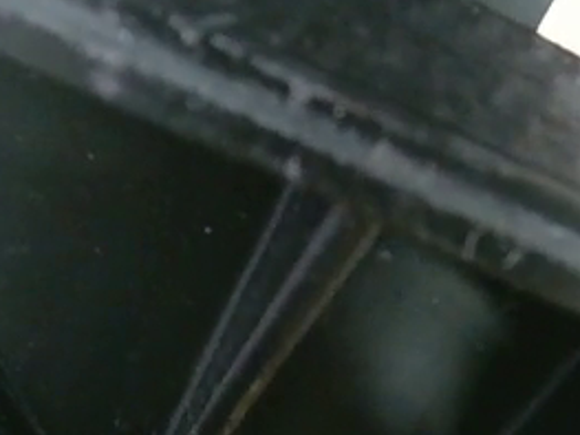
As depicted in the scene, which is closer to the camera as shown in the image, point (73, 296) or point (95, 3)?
point (95, 3)

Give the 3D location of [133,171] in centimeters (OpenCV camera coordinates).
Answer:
(-0.9, -0.3, 5.3)

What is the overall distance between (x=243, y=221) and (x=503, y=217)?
0.94 inches

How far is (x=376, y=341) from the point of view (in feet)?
0.182

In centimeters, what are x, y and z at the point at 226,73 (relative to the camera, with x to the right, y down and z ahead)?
(-0.2, -0.5, 3.1)

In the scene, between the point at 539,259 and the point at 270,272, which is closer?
the point at 539,259

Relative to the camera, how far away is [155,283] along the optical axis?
0.058 m

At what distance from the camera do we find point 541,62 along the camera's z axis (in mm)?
46

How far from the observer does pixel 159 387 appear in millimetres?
63

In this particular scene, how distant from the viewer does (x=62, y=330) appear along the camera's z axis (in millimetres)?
62

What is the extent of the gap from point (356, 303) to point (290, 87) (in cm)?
2.5

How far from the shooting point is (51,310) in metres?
0.061

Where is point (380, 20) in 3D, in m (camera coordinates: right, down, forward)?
(0.004, -0.009, 0.041)

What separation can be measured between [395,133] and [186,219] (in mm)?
24

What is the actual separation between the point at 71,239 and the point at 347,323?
0.061 ft

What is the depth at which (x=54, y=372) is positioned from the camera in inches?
2.54

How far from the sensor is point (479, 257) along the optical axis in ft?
0.109

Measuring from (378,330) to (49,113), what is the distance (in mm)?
24

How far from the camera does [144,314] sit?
0.059m
